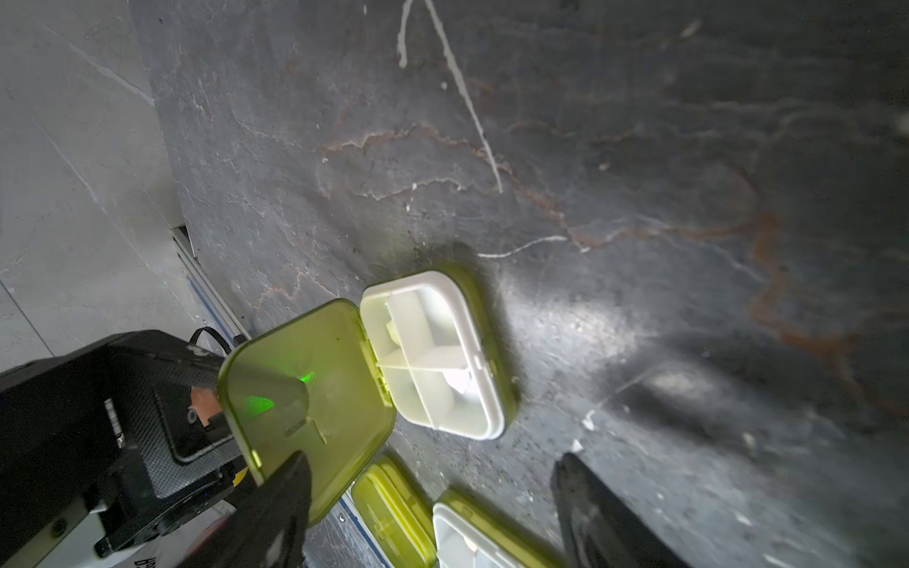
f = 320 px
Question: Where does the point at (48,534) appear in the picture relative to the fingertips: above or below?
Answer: below

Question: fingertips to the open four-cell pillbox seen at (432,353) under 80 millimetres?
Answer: yes

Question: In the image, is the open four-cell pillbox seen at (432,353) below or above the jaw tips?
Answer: above

